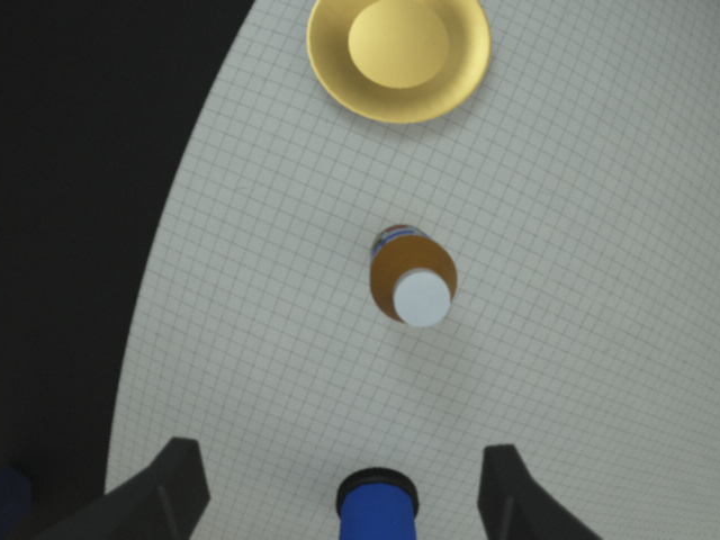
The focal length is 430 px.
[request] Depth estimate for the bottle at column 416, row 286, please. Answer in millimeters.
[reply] 225 millimeters
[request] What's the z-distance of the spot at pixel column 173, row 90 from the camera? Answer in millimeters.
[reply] 954 millimeters
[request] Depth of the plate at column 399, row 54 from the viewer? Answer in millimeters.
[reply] 345 millimeters
